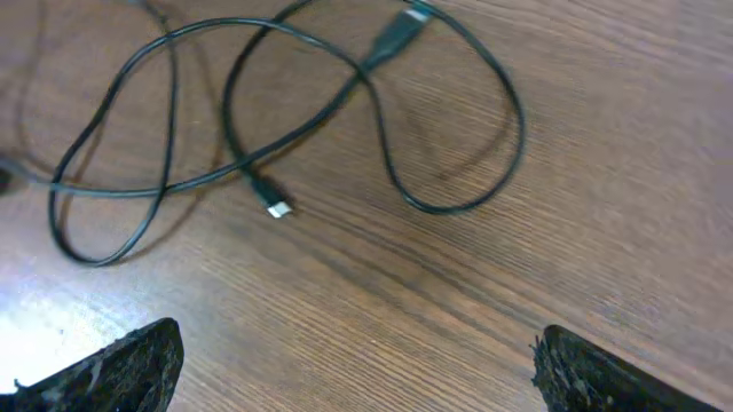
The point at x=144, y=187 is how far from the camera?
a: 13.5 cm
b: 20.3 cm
b
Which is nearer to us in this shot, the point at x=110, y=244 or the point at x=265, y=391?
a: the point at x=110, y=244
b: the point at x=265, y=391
b
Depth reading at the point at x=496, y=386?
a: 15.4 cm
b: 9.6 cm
a
